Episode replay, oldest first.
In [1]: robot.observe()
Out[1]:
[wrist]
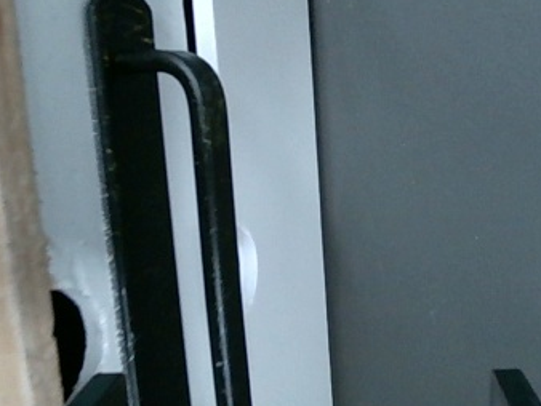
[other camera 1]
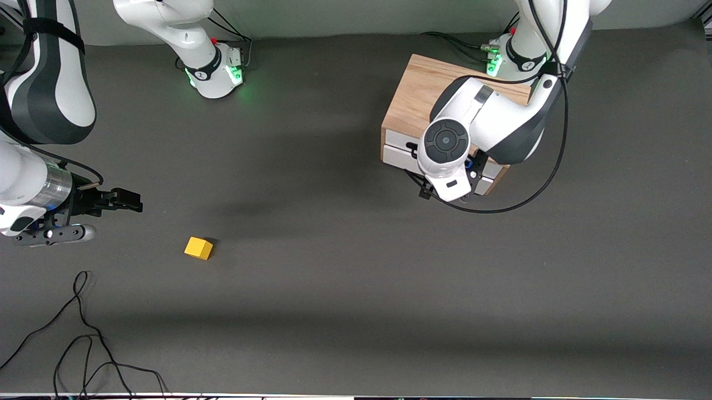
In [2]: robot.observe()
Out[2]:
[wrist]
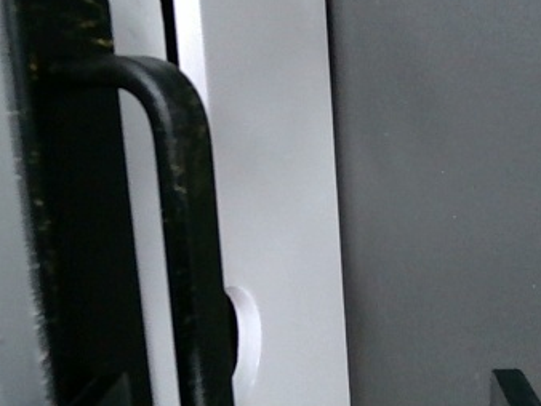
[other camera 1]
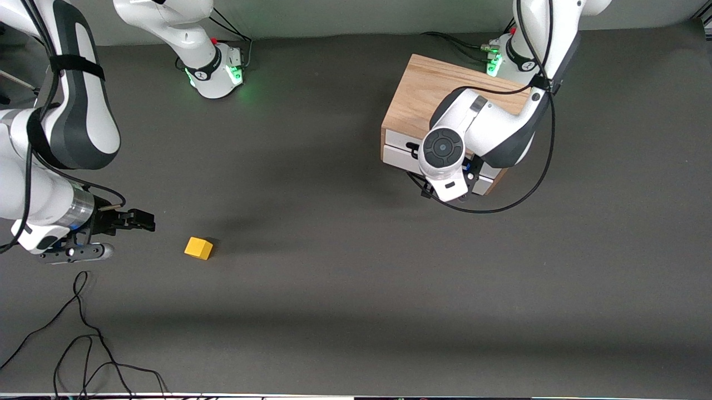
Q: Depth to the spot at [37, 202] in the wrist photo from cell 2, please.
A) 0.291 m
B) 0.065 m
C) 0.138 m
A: C) 0.138 m
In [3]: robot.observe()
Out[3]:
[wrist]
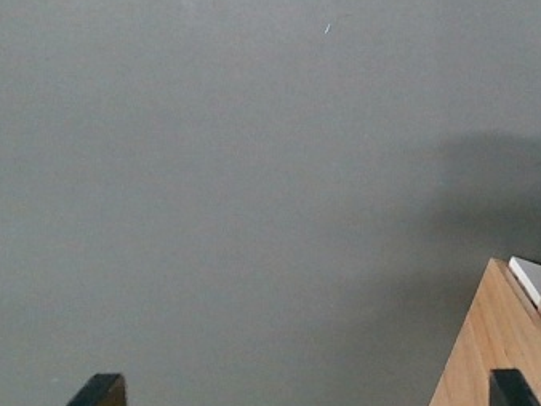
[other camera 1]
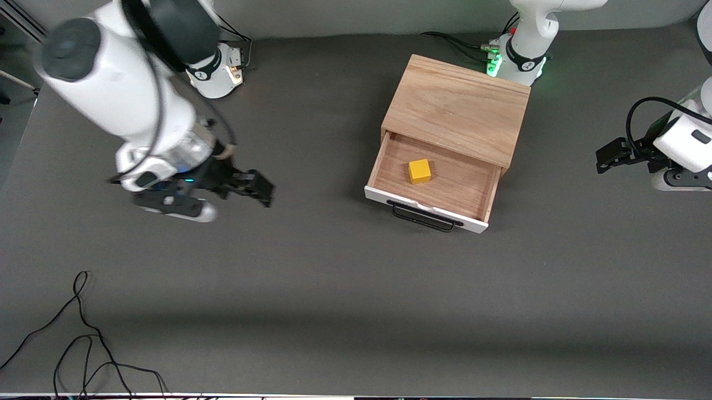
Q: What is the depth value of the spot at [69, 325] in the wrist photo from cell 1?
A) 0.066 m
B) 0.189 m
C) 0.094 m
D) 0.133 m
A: B) 0.189 m
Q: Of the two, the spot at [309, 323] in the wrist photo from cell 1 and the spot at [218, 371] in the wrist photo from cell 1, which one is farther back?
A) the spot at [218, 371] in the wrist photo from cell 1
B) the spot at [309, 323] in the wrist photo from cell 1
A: B) the spot at [309, 323] in the wrist photo from cell 1
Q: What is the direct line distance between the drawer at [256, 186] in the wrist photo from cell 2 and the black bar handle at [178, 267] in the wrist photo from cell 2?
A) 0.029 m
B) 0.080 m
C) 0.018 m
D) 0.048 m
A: B) 0.080 m
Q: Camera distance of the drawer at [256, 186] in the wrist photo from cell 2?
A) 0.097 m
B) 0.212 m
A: B) 0.212 m
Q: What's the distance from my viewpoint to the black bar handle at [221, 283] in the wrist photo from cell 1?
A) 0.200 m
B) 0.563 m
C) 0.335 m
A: A) 0.200 m
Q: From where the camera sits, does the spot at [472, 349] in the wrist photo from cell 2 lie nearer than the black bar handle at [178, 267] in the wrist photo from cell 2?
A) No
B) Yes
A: A) No
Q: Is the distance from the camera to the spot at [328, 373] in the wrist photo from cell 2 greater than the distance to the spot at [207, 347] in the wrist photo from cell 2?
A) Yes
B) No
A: A) Yes
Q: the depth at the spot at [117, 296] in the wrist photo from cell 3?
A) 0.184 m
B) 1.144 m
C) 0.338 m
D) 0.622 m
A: D) 0.622 m
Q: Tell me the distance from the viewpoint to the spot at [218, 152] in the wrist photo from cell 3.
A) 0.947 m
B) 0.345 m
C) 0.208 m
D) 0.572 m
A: D) 0.572 m
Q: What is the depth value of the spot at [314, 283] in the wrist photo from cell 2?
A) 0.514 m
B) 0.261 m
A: B) 0.261 m
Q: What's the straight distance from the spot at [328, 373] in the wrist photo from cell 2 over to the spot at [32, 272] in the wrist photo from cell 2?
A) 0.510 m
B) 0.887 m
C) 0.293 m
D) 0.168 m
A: D) 0.168 m
